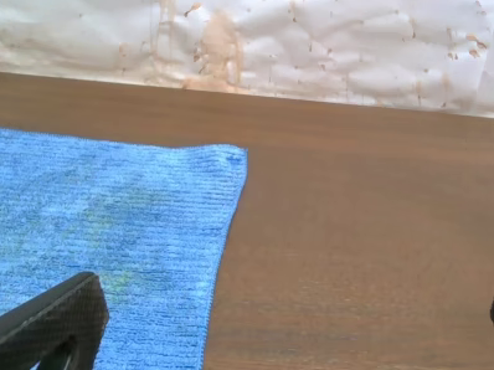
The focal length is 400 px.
The axial distance from the jaws to the cloth @ column 47, row 206 is 0.213 m.
Relative to my fingers, the cloth @ column 47, row 206 is on my left.
